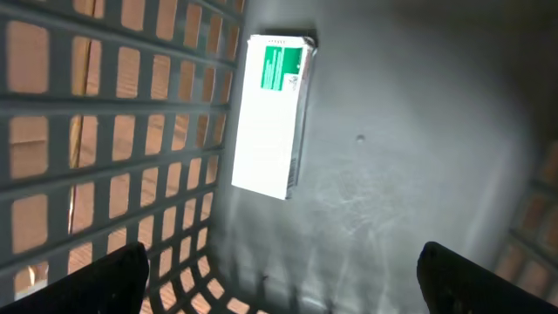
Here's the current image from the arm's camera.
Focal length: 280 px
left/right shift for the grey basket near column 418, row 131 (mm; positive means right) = +107
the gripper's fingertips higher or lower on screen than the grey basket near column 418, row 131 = lower
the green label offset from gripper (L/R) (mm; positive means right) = -6
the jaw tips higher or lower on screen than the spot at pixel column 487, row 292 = higher
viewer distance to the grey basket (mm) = 218
